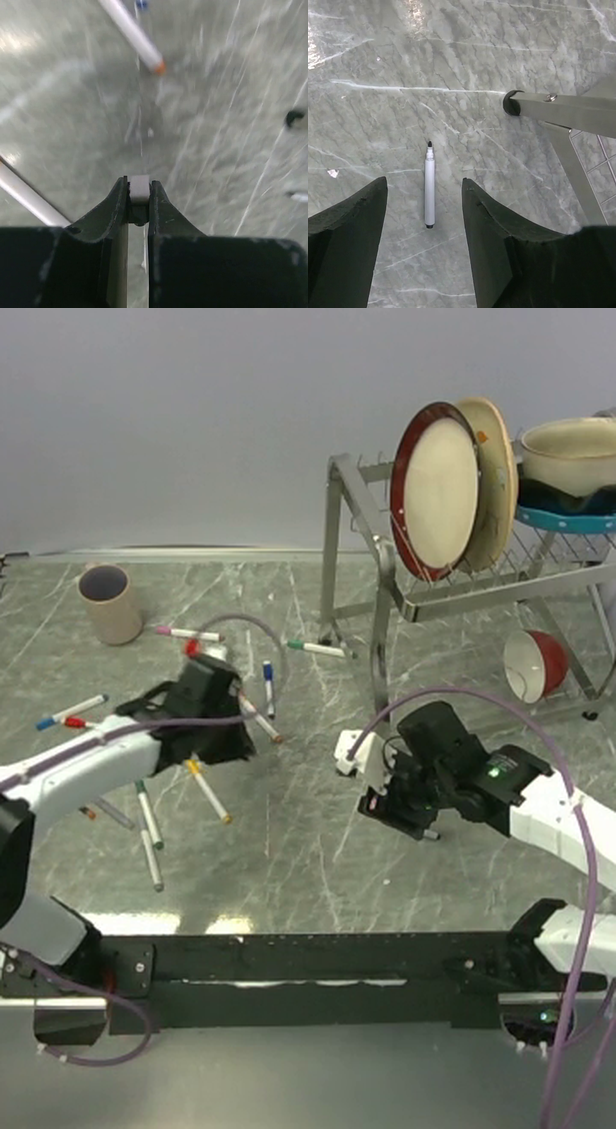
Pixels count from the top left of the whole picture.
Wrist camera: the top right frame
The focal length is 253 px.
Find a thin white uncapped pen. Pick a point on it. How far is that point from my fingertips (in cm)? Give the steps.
Where the fingertips would meet: pixel (422, 184), depth ≈ 14.9 cm
Thin white uncapped pen: pixel (430, 196), depth ≈ 24.7 cm
Forward = object depth − fingertip depth = 24.7 − 14.9 = 9.8 cm
Right of the fingertips ≈ 0.3 cm
Down from the fingertips ≈ 2.4 cm
Total distance = √(forward² + right² + down²) = √(9.8² + 0.3² + 2.4²) = 10.1 cm
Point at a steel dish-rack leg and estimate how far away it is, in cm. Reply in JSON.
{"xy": [568, 111], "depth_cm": 15.5}
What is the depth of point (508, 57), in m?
0.224
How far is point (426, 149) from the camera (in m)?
0.237
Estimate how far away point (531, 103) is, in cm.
19.4
